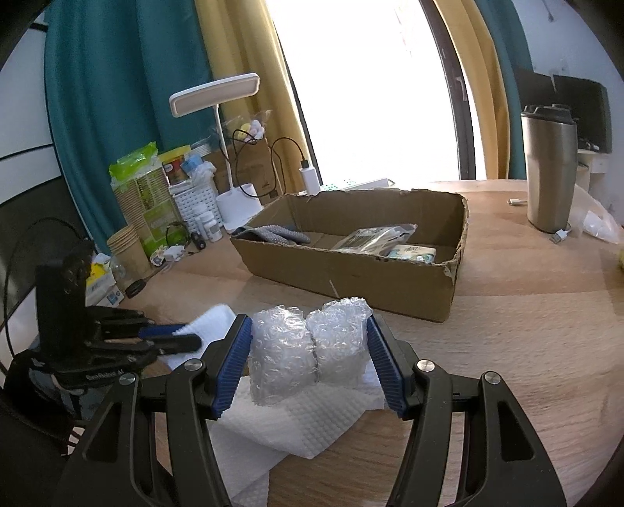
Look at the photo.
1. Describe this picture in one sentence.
A black robot gripper with blue pads holds something in bubble wrap over a wooden table, with an open box, a lamp, a metal tumbler and assorted supplies in front of a bright curtained window.
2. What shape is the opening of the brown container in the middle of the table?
Roughly rectangular
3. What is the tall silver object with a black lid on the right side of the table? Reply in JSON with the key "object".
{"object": "travel tumbler"}
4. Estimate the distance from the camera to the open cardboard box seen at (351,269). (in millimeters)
196 millimeters
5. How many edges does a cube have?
Twelve edges
